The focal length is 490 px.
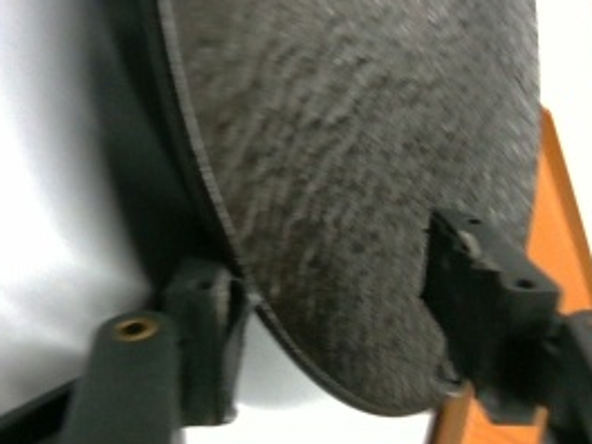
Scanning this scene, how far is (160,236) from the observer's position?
8.6 cm

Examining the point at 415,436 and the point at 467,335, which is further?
the point at 415,436

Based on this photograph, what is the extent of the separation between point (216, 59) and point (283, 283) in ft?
0.168

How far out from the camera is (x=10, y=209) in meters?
0.072

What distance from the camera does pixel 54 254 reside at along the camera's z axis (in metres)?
0.078

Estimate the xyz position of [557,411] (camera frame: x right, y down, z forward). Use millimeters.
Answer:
(37, 27, 68)

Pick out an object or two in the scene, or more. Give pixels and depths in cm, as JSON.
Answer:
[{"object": "plate", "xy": [353, 135], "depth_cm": 13.7}]

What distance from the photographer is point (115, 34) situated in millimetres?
87

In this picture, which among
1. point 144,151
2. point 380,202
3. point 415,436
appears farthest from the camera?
point 415,436

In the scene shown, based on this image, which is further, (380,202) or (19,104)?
(380,202)

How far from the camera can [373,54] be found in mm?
146

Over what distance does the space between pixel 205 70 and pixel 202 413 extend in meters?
0.064

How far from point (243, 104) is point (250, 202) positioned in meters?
0.022

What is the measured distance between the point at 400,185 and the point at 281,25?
64mm

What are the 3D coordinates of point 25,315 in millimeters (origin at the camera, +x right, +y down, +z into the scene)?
(-41, 14, 75)

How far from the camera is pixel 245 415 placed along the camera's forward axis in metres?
0.118

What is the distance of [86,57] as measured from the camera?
8.2 centimetres

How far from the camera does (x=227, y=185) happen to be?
0.334 feet
